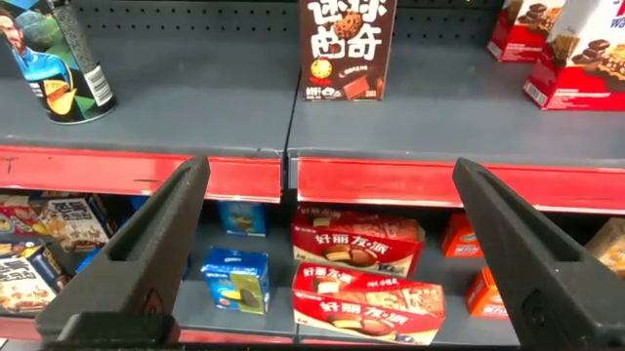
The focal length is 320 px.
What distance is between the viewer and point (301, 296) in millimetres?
493

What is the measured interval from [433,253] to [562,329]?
0.61 m

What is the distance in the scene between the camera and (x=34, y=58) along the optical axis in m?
0.28

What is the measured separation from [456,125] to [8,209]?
30.07 inches

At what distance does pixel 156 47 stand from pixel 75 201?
32.0 cm

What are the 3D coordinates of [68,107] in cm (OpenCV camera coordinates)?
(-24.1, -6.4, 31.2)

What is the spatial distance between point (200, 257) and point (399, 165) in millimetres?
487

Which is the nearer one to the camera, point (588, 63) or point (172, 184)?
point (172, 184)

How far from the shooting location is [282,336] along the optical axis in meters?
0.54

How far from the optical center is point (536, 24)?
16.61 inches

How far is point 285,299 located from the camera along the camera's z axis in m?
0.58

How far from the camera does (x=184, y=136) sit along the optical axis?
1.012 ft

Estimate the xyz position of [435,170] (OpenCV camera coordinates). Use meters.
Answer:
(0.110, -0.003, 0.292)

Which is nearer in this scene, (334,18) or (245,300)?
(334,18)

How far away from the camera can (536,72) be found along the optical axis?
0.38m

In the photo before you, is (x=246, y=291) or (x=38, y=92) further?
(x=246, y=291)

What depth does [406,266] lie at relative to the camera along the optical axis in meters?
0.58

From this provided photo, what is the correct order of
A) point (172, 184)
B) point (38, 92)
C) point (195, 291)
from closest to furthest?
point (172, 184) → point (38, 92) → point (195, 291)

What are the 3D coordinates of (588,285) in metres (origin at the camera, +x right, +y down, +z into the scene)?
(0.060, 0.024, 0.070)

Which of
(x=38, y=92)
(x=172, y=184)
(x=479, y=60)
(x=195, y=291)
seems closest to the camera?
(x=172, y=184)

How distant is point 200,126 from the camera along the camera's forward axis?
321 millimetres

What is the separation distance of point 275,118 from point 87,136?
0.599ft

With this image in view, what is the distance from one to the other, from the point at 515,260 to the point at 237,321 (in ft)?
1.82
